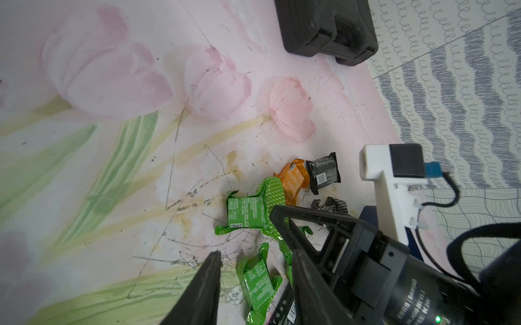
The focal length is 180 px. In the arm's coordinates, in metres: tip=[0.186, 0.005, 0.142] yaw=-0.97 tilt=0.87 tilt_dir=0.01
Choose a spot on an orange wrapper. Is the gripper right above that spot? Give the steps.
Orange wrapper: at (294, 175)
Spot straight below the gripper: (191, 230)
Error right in the image ~ 0.138 m
Error up in the image ~ 0.065 m
Image right, in the arm's axes = (cos(yaw), sin(yaw)) = (cos(-0.97), sin(-0.97)) = (0.565, -0.825)
Image up, in the arm's axes = (-sin(yaw), cos(yaw)) = (0.825, 0.565)
Move = error right * image right + error up * image up = 0.138 * (0.565, -0.825) + 0.065 * (0.825, 0.565) = (0.132, -0.077) m
Target = tip + move = (0.186, 0.005) + (0.132, -0.077) = (0.318, -0.072) m
Length of the move = sqrt(0.132**2 + (-0.077)**2) = 0.153 m
Lined up (within 0.02 m)? 0.153 >= 0.02, so no
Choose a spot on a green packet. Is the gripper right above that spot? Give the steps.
Green packet: at (259, 288)
Spot straight below the gripper: (191, 230)
Error right in the image ~ 0.078 m
Error up in the image ~ -0.063 m
Image right, in the arm's axes = (cos(yaw), sin(yaw)) = (cos(-0.97), sin(-0.97)) = (0.565, -0.825)
Image up, in the arm's axes = (-sin(yaw), cos(yaw)) = (0.825, 0.565)
Move = error right * image right + error up * image up = 0.078 * (0.565, -0.825) + (-0.063) * (0.825, 0.565) = (-0.008, -0.100) m
Target = tip + move = (0.186, 0.005) + (-0.008, -0.100) = (0.178, -0.095) m
Length of the move = sqrt((-0.008)**2 + (-0.100)**2) = 0.100 m
Lined up (within 0.02 m)? 0.100 >= 0.02, so no
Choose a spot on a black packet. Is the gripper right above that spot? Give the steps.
Black packet: at (323, 169)
Spot straight below the gripper: (191, 230)
Error right in the image ~ 0.209 m
Error up in the image ~ 0.079 m
Image right, in the arm's axes = (cos(yaw), sin(yaw)) = (cos(-0.97), sin(-0.97)) = (0.565, -0.825)
Image up, in the arm's axes = (-sin(yaw), cos(yaw)) = (0.825, 0.565)
Move = error right * image right + error up * image up = 0.209 * (0.565, -0.825) + 0.079 * (0.825, 0.565) = (0.183, -0.128) m
Target = tip + move = (0.186, 0.005) + (0.183, -0.128) = (0.369, -0.123) m
Length of the move = sqrt(0.183**2 + (-0.128)**2) = 0.223 m
Lined up (within 0.02 m)? 0.223 >= 0.02, so no
